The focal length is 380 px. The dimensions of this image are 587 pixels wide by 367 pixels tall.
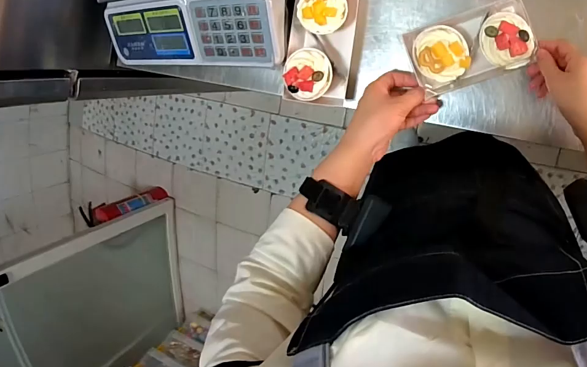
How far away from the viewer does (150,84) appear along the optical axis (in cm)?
65.6

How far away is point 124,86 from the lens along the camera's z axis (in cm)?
66.9

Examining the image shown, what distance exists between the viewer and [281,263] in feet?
1.229

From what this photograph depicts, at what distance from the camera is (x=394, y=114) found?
15.61 inches

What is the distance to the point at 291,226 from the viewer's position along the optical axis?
390 mm

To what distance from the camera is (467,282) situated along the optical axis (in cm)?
19.7

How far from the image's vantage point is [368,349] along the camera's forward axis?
7.95 inches

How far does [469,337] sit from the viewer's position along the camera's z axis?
0.661 ft

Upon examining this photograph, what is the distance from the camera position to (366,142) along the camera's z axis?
397mm
